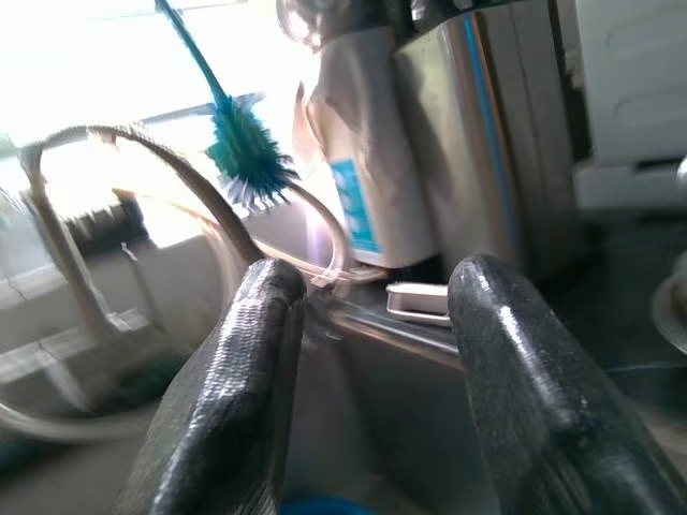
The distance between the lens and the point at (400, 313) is 381 millimeters.
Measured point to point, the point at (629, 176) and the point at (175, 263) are 539 millimeters apart.
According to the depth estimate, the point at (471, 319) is 85 millimeters from the camera.
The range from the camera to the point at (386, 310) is 410 millimeters.
